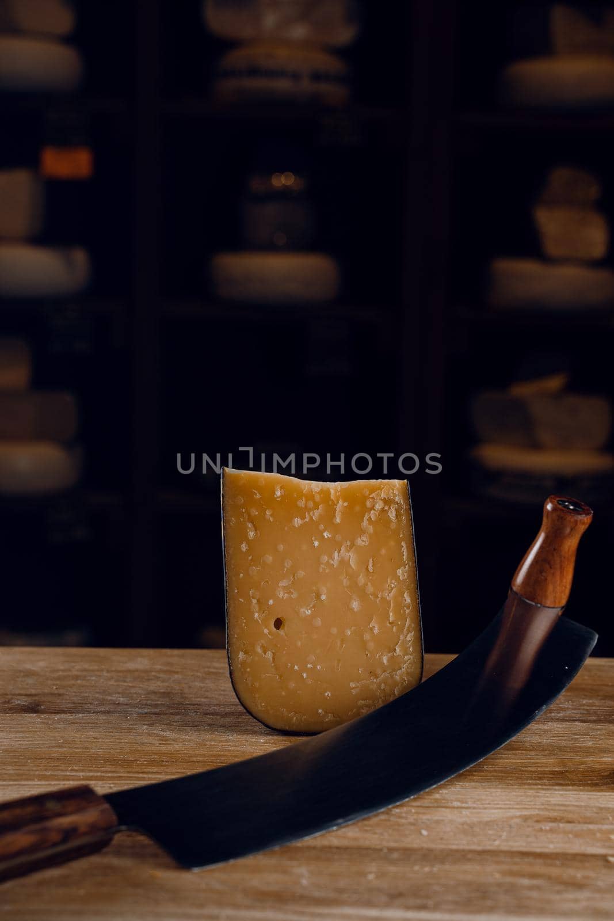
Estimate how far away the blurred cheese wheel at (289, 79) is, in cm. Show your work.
Edges: (216, 69), (347, 77)
Physical size ≈ 23.5 cm
Size in the image = √((347 − 216)² + (77 − 69)²) = 131 px
Focal length ≈ 860 px
Distance from the camera = focal length × physical size ÷ size in the image = 860 × 23.5 ÷ 131 = 154.3 cm
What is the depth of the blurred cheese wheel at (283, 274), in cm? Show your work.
Edges: (211, 278), (340, 278)
Physical size ≈ 23.7 cm
Size in the image = 340 − 211 = 129 px
Distance from the camera = focal length × physical size ÷ size in the image = 860 × 23.7 ÷ 129 = 158.0 cm
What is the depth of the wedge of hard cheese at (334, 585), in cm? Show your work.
Edges: (315, 480), (315, 733)
Physical size ≈ 16.8 cm
Size in the image = 733 − 480 = 253 px
Distance from the camera = focal length × physical size ÷ size in the image = 860 × 16.8 ÷ 253 = 57.1 cm
